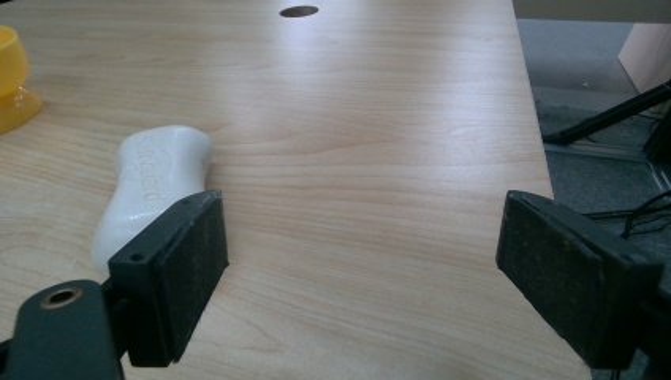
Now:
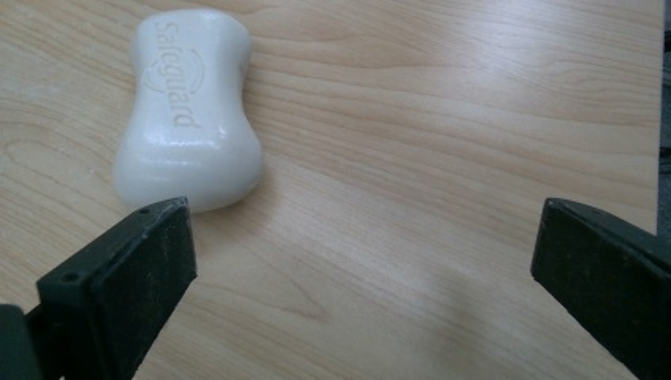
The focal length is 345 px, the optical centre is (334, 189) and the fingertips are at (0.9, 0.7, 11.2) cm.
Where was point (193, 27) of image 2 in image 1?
[165, 136]
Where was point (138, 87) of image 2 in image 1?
[118, 181]
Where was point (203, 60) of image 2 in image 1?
[170, 156]
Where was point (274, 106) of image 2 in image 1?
[233, 190]
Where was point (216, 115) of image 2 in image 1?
[179, 190]
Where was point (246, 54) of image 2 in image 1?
[207, 152]
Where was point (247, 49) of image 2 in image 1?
[209, 149]
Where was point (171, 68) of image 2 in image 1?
[145, 164]
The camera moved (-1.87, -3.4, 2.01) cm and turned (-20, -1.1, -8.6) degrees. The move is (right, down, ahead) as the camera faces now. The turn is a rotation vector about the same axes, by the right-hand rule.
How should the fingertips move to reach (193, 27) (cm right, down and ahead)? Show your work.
In image 1: (165, 136)
Lens distortion: small
With the camera's turn undone = (165, 136) rotated by (20, 1.1, 8.6) degrees = (171, -28)
Disparity in y = -28 - 27 = -55 px
Pixels from centre = -28 - 189 = -217 px
Depth = (focal length * move down - pixels from centre * move ahead) / disparity = (345 * (-3.4) - (-217) * 2.01) / (-55) = (-1173 - (-436.17)) / (-55) = -736.83 / (-55) = 13.4 cm
Right of the camera = (x - centre x) * depth / focal length = (193 - 334) * 13.4 / 345 = -5.5 cm
Down from the camera = (y - centre y) * depth / focal length = (27 - 189) * 13.4 / 345 = -6.3 cm
From the fingertips = (right, down, depth) - fingertips = (-5.5, -6.3, 13.4) - (0.9, 0.7, 11.2) = (-6.4, -7.0, 2.2) cm
Between the fingers? no
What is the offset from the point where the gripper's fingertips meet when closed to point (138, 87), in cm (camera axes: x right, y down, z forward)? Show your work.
In image 1: (118, 181)
Lens distortion: small
With the camera's turn undone = (118, 181) rotated by (20, 1.1, 8.6) degrees = (122, 20)
Disparity in y = 20 - 87 = -67 px
Pixels from centre = 20 - 189 = -169 px
Depth = (focal length * move down - pixels from centre * move ahead) / disparity = (345 * (-3.4) - (-169) * 2.01) / (-67) = (-1173 - (-339.69)) / (-67) = -833.31 / (-67) = 12.4 cm
Right of the camera = (x - centre x) * depth / focal length = (138 - 334) * 12.4 / 345 = -7.0 cm
Down from the camera = (y - centre y) * depth / focal length = (87 - 189) * 12.4 / 345 = -3.7 cm
From the fingertips = (right, down, depth) - fingertips = (-7.0, -3.7, 12.4) - (0.9, 0.7, 11.2) = (-7.9, -4.4, 1.2) cm
Between the fingers? no
